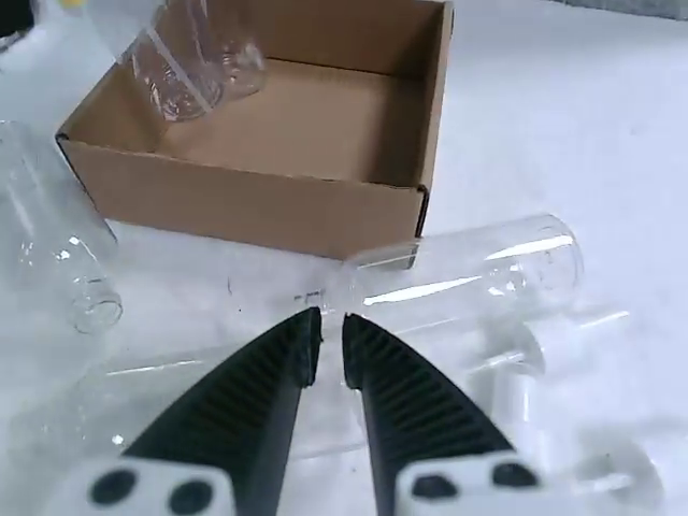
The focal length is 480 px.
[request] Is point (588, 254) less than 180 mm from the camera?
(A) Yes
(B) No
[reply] B
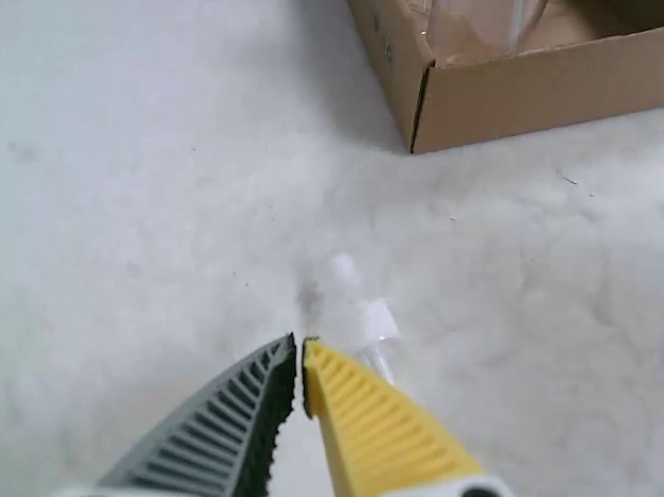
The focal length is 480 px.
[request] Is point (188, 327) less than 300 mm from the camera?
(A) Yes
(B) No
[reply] A
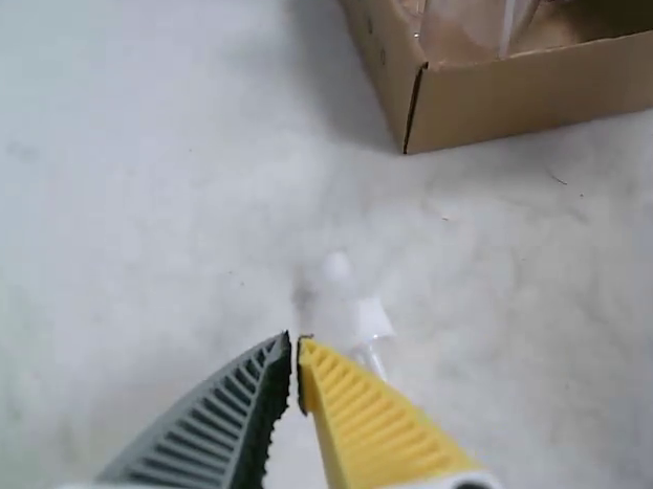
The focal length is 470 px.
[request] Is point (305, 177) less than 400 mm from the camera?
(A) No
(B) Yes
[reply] B
